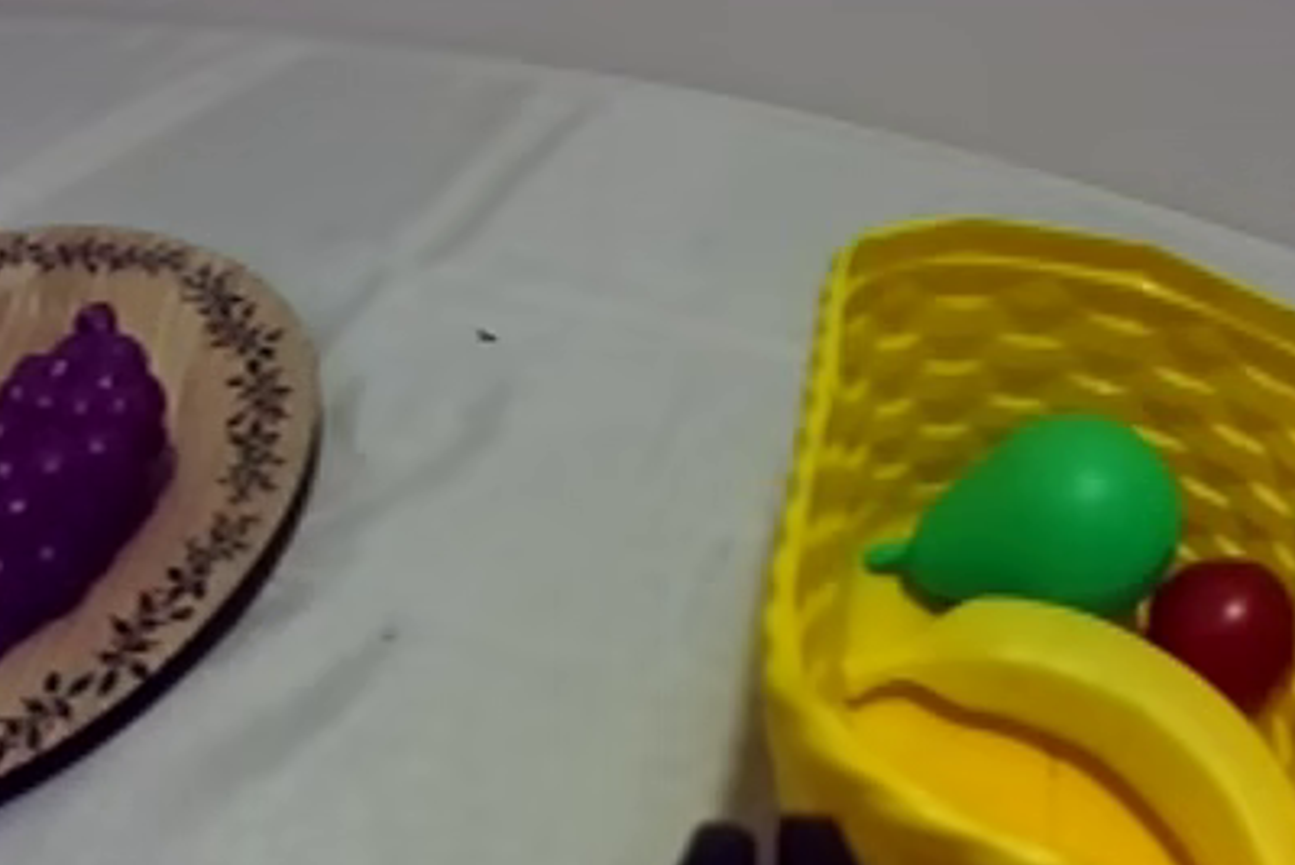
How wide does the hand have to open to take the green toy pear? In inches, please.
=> 2.0in
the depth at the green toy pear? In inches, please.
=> 13.5in
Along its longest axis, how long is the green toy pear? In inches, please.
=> 2.8in
